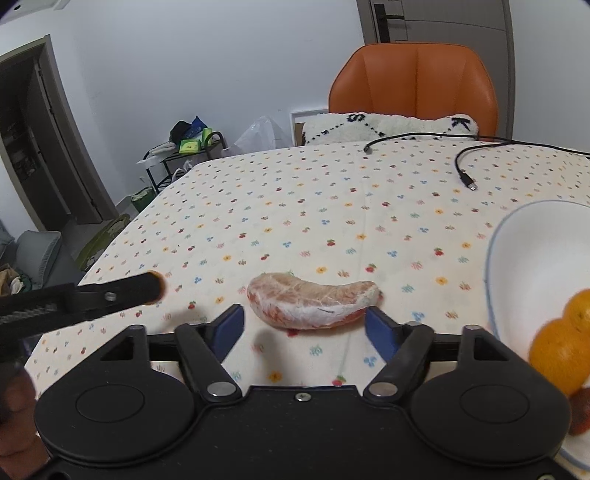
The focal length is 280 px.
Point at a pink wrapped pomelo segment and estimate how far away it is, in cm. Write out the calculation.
Location: (313, 304)
Opposite edges: (310, 330), (315, 282)
Span in the image = sqrt((315 - 310)**2 + (330 - 282)**2) = 48 px
Real span ~ 2.9 cm
Depth = focal length * real span / span in the image = 280 * 2.9 / 48 = 16.9 cm
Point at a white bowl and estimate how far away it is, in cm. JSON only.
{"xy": [524, 254], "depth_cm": 14.4}
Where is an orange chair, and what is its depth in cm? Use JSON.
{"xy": [413, 69], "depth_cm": 61.0}
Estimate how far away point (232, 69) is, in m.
1.403
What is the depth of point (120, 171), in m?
2.122
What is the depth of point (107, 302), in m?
0.105
